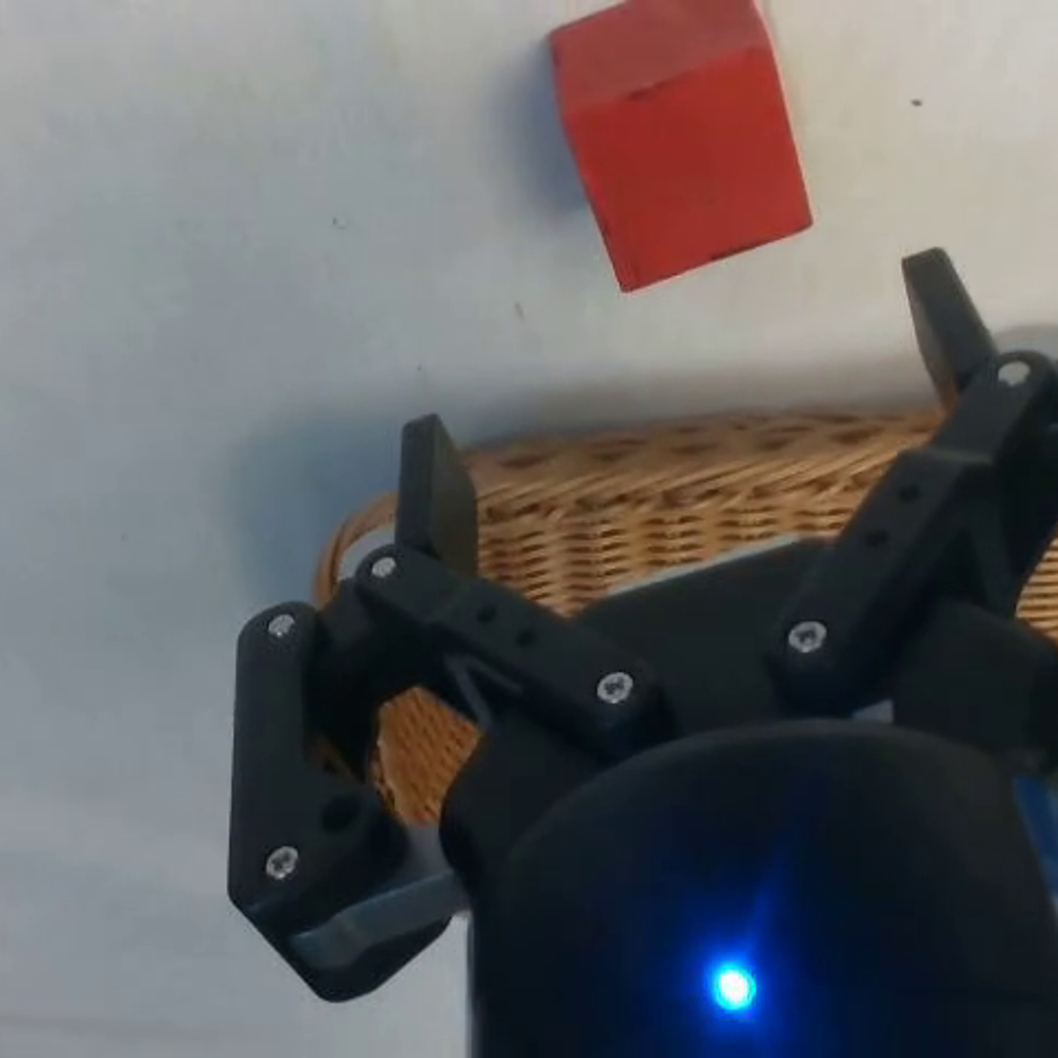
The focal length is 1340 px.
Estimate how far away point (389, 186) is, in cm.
36.4
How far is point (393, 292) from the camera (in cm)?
38.5
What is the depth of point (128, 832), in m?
0.546
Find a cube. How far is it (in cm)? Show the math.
Position in the image: (679, 133)
Edges: (578, 163), (783, 94)
Span in the image = sqrt((783 - 578)^2 + (163 - 94)^2) = 216 px
Real span: about 4.7 cm
Depth = focal length * real span / span in the image = 1340 * 4.7 / 216 = 29.2 cm
